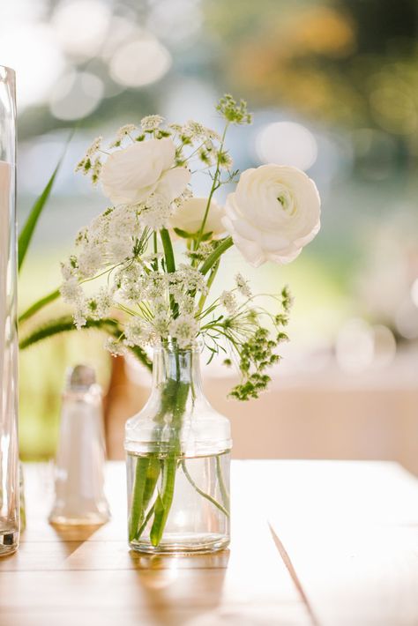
### Who's farther from the camera here, the green grass blade at (37, 211) or the white ranunculus flower at (272, 213)?
The green grass blade.

### For a two-finger grasp, how wide is the white ranunculus flower at (272, 213), in cm? A rough figure will do.
About 6 cm.

### Measure the width of the glass bud vase at (178, 462) from the image. In cm, please. A rough figure will do.
About 6 cm.

### The flower arrangement at (182, 303) width, in cm? A rough figure will do.
About 14 cm.

### What would the flower arrangement at (182, 303) measure tip to tip, in cm? A rough figure will do.
About 24 cm.

### At what distance from the camera does the glass bud vase at (178, 462) appear, in cm? A rough figure will do.
About 74 cm.

### how long is the glass bud vase at (178, 462) actually, not in the image
In cm, please. A rough figure will do.
About 11 cm.

